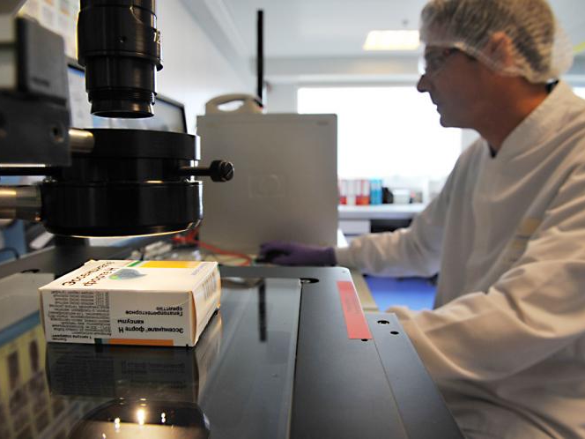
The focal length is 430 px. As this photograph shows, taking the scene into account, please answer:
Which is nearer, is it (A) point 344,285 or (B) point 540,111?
(A) point 344,285

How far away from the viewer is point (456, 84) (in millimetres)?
1146

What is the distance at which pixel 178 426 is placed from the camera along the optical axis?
286 millimetres

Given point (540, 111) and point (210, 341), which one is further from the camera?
point (540, 111)

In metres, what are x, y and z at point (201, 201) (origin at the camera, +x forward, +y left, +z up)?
(0.37, 0.08, 0.02)

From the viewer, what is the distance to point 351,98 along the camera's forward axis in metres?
4.81

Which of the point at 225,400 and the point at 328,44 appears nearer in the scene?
the point at 225,400

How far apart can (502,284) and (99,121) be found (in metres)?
0.76

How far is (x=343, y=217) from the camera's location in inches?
138

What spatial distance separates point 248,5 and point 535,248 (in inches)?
103

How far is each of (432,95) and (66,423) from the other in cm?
119

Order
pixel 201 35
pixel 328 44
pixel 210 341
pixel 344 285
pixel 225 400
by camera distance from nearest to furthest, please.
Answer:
pixel 225 400
pixel 210 341
pixel 344 285
pixel 201 35
pixel 328 44

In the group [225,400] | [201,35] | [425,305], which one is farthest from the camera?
[425,305]

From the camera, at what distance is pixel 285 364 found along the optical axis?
372 millimetres

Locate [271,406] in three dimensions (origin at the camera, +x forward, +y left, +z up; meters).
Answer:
(0.31, 0.02, -0.14)

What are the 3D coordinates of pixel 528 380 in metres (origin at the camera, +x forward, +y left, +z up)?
(0.76, -0.41, -0.28)

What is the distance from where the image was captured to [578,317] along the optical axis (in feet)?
2.27

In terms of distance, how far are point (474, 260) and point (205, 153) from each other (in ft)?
2.47

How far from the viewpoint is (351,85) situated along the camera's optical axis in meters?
4.81

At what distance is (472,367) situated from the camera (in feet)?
2.21

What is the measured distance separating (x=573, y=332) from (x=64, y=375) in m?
0.71

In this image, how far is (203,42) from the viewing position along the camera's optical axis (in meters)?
2.37

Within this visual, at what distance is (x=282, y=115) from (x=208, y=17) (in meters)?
1.43
